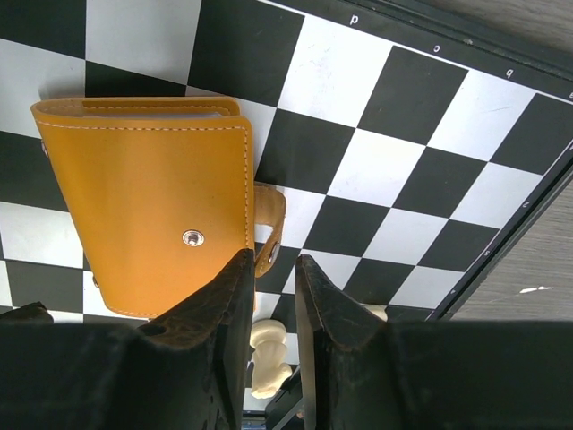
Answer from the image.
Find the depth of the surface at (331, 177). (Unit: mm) 179mm
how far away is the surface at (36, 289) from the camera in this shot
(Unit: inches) 7.8in
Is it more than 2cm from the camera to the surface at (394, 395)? Yes
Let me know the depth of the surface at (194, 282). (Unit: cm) 17.6cm
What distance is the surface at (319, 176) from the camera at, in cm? 17.8cm
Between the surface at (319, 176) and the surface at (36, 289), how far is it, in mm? 158mm
